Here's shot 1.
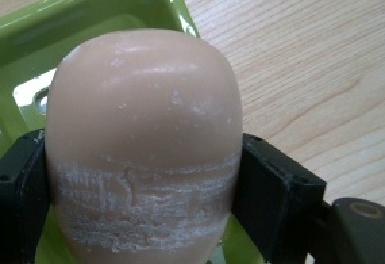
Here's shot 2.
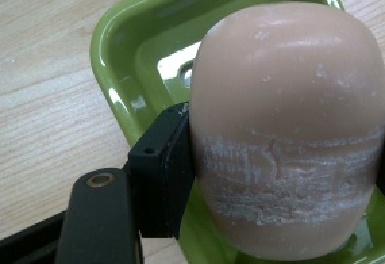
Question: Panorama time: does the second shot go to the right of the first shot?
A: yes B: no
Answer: B

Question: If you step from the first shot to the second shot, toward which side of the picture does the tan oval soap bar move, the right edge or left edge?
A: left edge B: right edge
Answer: B

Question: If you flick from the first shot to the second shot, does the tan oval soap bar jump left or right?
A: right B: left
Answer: A

